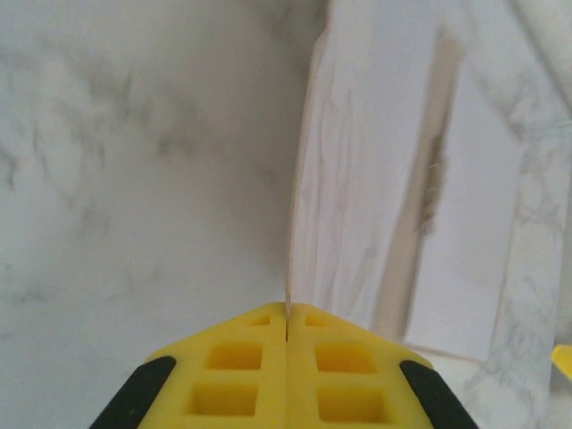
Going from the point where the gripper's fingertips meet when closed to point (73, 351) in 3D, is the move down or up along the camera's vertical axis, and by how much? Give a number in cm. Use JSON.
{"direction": "down", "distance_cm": 3.1}

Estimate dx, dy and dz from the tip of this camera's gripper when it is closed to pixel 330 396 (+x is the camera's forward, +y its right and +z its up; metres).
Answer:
(-0.037, 0.007, -0.001)

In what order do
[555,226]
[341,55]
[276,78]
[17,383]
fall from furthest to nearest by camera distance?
[555,226], [341,55], [276,78], [17,383]

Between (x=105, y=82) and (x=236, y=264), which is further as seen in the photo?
(x=236, y=264)

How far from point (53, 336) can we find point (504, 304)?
52.0 centimetres

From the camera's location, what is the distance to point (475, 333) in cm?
41.4

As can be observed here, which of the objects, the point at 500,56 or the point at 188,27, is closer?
the point at 188,27

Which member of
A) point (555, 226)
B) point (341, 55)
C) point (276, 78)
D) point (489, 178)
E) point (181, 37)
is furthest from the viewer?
point (555, 226)

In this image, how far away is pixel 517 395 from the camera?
51.3 centimetres

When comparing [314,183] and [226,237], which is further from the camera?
[314,183]

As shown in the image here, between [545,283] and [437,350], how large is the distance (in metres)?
0.374

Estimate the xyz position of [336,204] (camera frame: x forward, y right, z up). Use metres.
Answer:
(0.254, 0.037, 0.006)

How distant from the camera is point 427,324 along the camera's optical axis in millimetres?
341

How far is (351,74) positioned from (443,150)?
15.1 cm

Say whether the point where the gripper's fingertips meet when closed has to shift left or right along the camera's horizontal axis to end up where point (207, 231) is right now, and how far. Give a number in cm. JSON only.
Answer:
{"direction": "left", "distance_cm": 4.3}

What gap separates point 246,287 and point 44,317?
9.9cm

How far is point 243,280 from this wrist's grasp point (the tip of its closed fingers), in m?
0.114

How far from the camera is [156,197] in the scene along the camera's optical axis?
0.173 m

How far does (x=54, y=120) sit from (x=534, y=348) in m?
0.704

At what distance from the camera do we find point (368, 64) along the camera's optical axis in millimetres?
275

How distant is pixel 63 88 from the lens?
14.7 cm

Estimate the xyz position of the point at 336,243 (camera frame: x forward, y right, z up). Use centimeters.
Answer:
(25.5, 3.8, -2.2)

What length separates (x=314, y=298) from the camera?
0.790 feet

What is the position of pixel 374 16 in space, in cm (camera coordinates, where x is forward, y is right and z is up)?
(27.8, 7.2, 15.8)

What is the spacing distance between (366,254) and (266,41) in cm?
17.0

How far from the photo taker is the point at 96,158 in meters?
0.156

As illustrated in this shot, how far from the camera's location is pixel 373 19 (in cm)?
27.8
